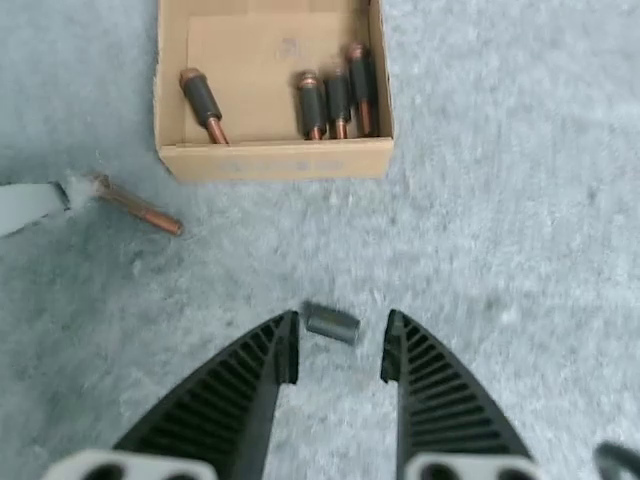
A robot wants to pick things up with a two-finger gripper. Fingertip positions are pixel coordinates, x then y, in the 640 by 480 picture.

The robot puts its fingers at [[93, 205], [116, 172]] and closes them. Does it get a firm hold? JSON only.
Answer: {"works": true}

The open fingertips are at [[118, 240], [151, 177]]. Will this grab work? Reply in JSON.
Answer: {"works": false, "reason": "blocked"}

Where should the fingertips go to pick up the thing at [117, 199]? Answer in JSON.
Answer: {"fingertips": [[122, 220], [149, 195]]}

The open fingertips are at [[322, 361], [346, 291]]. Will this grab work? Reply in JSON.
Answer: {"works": true}

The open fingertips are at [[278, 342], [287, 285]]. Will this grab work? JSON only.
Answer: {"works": false, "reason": "misses"}

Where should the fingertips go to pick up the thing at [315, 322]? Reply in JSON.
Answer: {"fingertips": [[323, 354], [342, 297]]}

